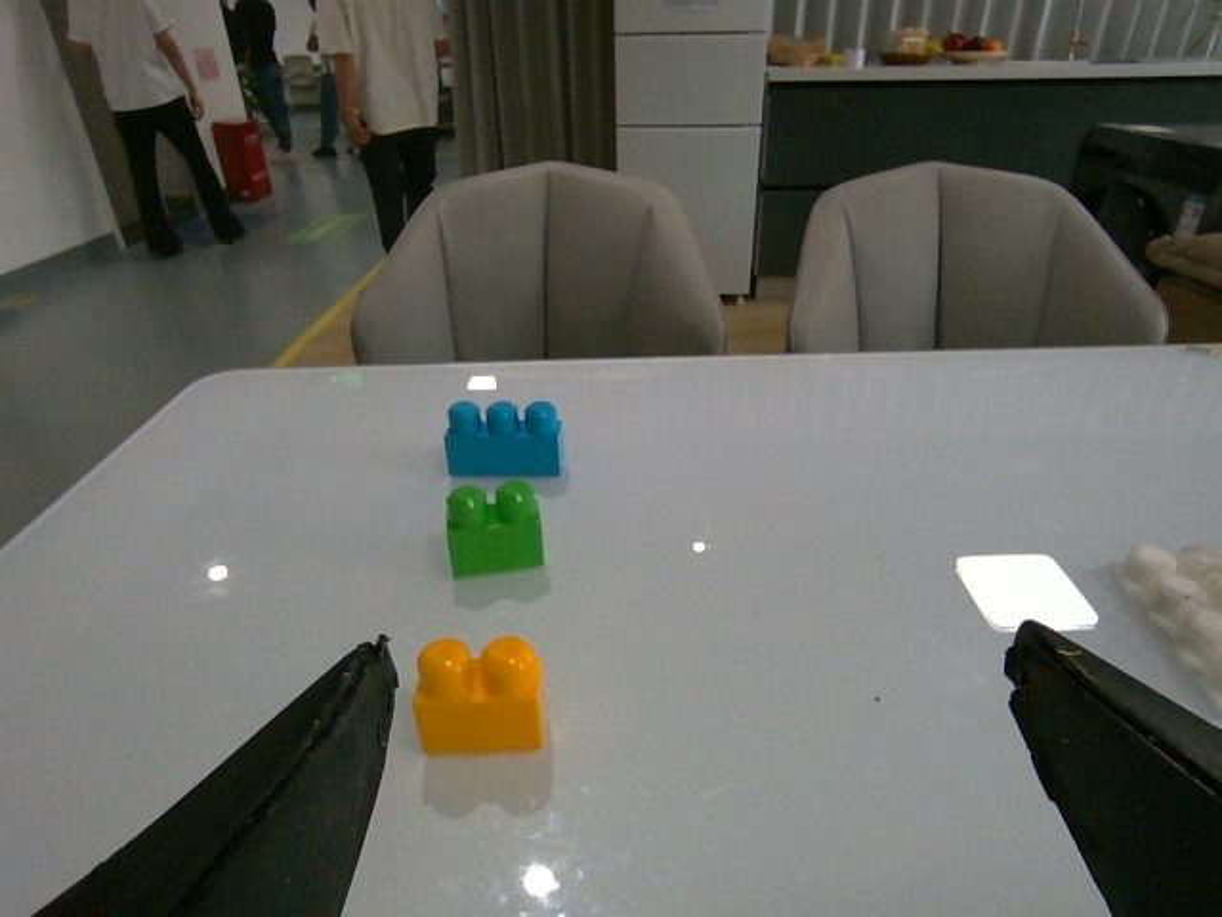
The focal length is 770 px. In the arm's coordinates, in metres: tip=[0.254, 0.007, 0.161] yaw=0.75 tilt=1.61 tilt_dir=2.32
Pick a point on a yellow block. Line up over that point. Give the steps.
Yellow block: at (480, 694)
Where the gripper would land: below the picture
Gap right in the picture ≈ -0.066 m
Gap up in the picture ≈ 0.204 m
Picture right, in the arm's axes = (cos(yaw), sin(yaw)) = (cos(0.75), sin(0.75)) = (0.732, 0.682)
Picture up, in the arm's axes = (-sin(yaw), cos(yaw)) = (-0.682, 0.732)
Move = gap right × picture right + gap up × picture up = -0.066 × (0.732, 0.682) + 0.204 × (-0.682, 0.732) = (-0.187, 0.104) m
Target = tip + move = (0.254, 0.007) + (-0.187, 0.104) = (0.067, 0.111) m
Length of the move = √((-0.187)² + 0.104²) = 0.214 m
Already lined up (within 0.02 m)? 0.214 ≥ 0.02, so no
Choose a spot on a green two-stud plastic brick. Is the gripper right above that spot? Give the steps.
Green two-stud plastic brick: at (493, 530)
Where the gripper would land: below the picture
Gap right in the picture ≈ -0.079 m
Gap up in the picture ≈ 0.354 m
Picture right, in the arm's axes = (cos(yaw), sin(yaw)) = (cos(0.75), sin(0.75)) = (0.732, 0.682)
Picture up, in the arm's axes = (-sin(yaw), cos(yaw)) = (-0.682, 0.732)
Move = gap right × picture right + gap up × picture up = -0.079 × (0.732, 0.682) + 0.354 × (-0.682, 0.732) = (-0.299, 0.205) m
Target = tip + move = (0.254, 0.007) + (-0.299, 0.205) = (-0.045, 0.212) m
Length of the move = √((-0.299)² + 0.205²) = 0.363 m
Lined up (within 0.02 m)? 0.363 ≥ 0.02, so no
